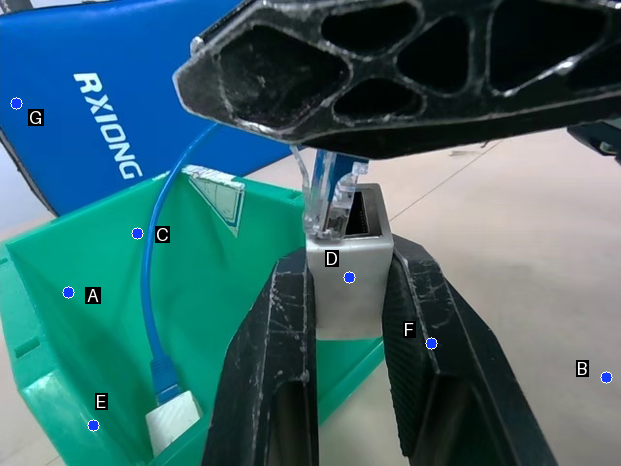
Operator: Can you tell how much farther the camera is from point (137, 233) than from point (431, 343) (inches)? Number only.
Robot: 5.9
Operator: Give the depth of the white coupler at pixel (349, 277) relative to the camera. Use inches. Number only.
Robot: 3.1
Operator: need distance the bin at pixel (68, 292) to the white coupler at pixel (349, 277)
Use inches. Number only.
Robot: 6.6
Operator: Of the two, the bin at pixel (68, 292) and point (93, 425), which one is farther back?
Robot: bin at pixel (68, 292)
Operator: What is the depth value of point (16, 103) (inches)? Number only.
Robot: 11.4
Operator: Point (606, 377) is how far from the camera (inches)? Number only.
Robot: 5.9
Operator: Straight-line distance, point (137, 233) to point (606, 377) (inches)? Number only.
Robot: 9.0
